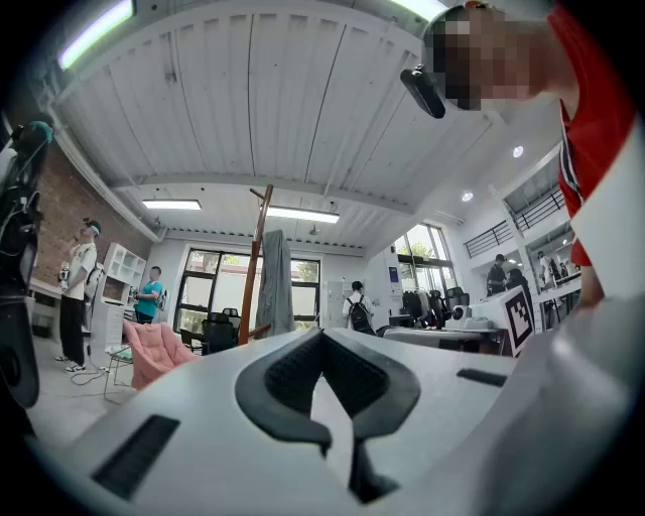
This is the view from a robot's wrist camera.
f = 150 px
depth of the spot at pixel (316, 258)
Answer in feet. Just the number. 13.3
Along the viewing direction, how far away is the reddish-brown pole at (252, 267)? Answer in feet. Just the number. 1.8
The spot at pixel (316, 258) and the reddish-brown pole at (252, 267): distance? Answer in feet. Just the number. 11.5
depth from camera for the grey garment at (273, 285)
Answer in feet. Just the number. 1.8
